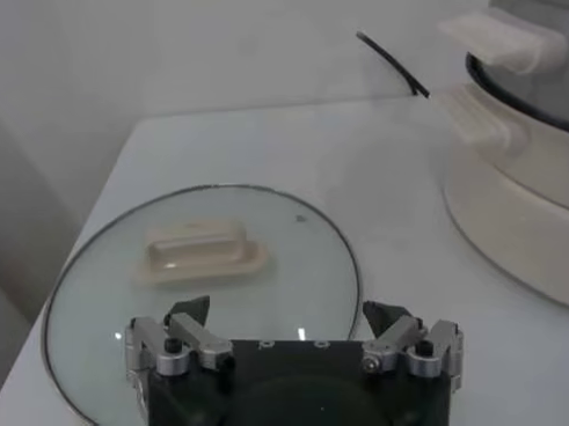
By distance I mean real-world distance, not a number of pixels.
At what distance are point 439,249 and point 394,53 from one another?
0.332 meters

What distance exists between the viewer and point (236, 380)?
0.137m

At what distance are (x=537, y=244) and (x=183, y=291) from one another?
29.0 cm

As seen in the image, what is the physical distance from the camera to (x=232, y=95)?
58.4cm

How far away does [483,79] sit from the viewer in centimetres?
30.3

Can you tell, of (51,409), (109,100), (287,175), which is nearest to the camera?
(51,409)

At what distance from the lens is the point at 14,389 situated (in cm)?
28.1

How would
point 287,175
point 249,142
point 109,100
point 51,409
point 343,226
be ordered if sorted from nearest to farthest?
point 51,409 → point 343,226 → point 287,175 → point 249,142 → point 109,100

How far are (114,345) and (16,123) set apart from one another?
1.524ft

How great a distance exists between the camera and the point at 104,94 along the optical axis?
0.561 m

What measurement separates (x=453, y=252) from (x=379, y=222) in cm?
7.4

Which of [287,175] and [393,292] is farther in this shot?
[287,175]

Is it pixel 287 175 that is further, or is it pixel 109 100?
pixel 109 100

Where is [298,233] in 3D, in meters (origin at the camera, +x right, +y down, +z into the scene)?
(0.013, 0.020, 0.382)

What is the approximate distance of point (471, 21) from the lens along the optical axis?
272mm

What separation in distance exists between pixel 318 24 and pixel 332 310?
40.3 centimetres

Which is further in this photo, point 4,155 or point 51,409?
point 4,155

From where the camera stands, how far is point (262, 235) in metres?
0.380

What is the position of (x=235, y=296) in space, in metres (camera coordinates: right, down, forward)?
(-0.042, 0.073, 0.328)

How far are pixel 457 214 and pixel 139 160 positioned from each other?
39.1 cm

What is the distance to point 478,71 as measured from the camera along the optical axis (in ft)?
1.022

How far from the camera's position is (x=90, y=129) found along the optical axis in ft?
1.943

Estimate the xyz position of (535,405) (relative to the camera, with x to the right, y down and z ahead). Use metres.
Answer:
(0.168, 0.129, 0.260)
